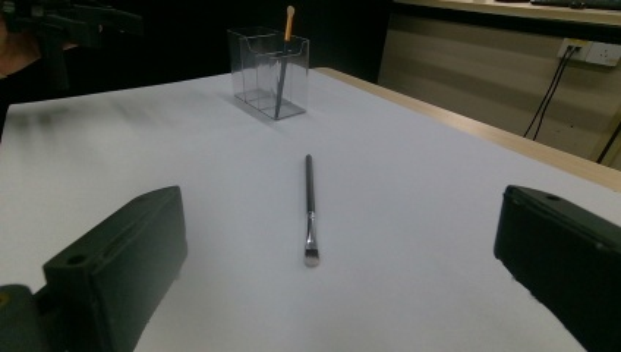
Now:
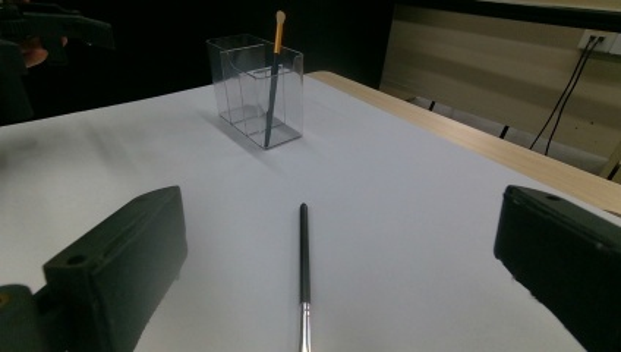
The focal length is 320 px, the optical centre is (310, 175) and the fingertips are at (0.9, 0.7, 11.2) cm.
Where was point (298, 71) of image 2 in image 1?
[304, 55]
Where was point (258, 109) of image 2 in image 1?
[270, 92]
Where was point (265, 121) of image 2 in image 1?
[275, 99]
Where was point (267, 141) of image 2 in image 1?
[277, 114]
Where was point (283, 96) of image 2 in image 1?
[290, 81]
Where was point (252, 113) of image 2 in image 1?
[264, 94]
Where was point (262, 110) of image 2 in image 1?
[273, 92]
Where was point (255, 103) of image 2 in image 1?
[267, 88]
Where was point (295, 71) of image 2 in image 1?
[301, 55]
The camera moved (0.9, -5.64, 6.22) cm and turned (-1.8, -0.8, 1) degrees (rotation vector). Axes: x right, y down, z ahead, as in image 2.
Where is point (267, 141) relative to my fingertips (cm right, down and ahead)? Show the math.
Same point in image 1: (277, 114)
Lens distortion: small
With the camera's turn undone = (277, 114) rotated by (1.8, 0.8, -1) degrees = (280, 104)
Shift in y = 104 − 141 = -37 px
Pixels from centre = 104 − 175 = -71 px
Depth = (focal length × move down − pixels from centre × move ahead) ÷ shift = (320 × (-5.64) − (-71) × 6.22) ÷ (-37) = (-1804.8 − (-441.62)) ÷ (-37) = -1363.18 ÷ (-37) = 36.8 cm
Right of the camera = (x − centre x) × depth ÷ focal length = (267 − 310) × 36.8 ÷ 320 = -4.9 cm
Down from the camera = (y − centre y) × depth ÷ focal length = (141 − 175) × 36.8 ÷ 320 = -3.9 cm
From the fingertips = (right, down, depth) − fingertips = (-4.9, -3.9, 36.8) − (0.9, 0.7, 11.2) = (-5.8, -4.6, 25.6) cm
Between the fingers? no
